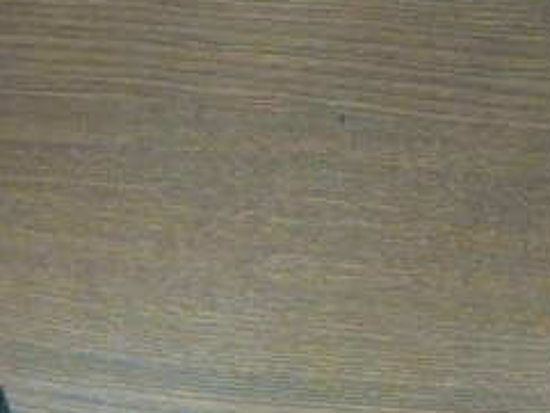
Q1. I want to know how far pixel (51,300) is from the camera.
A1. Looks like 39.2 centimeters.

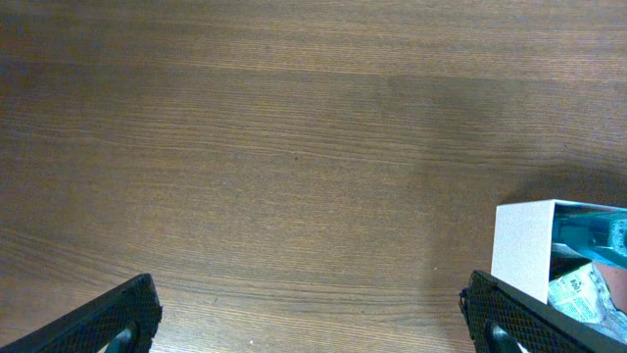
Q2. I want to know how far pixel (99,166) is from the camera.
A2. Looks like 39.4 centimeters.

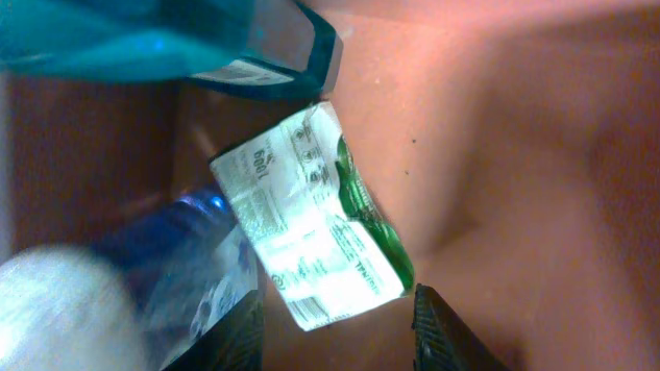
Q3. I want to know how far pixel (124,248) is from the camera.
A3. Looks like 9.7 centimeters.

